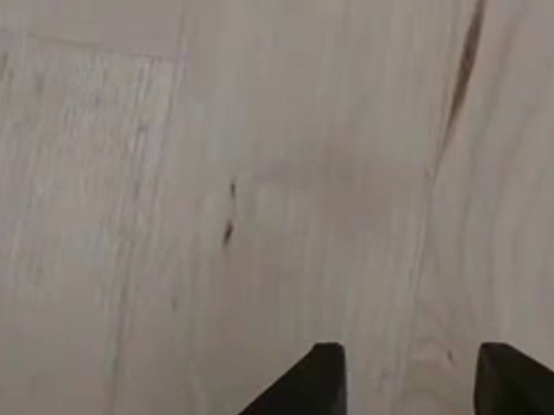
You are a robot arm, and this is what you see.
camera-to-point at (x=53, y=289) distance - 12.3 centimetres.
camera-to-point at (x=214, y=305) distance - 12.5 centimetres.
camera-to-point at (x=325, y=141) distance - 12.9 centimetres.
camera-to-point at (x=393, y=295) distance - 12.7 centimetres.
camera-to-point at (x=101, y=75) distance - 12.8 centimetres.
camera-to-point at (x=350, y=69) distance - 13.1 centimetres.
